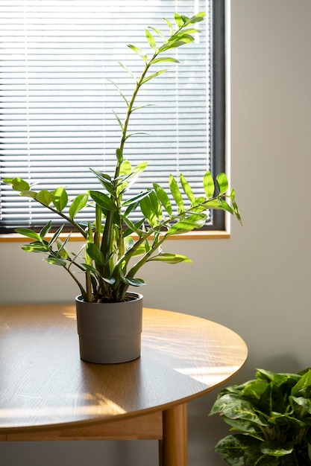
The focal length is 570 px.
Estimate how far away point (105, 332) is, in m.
1.322
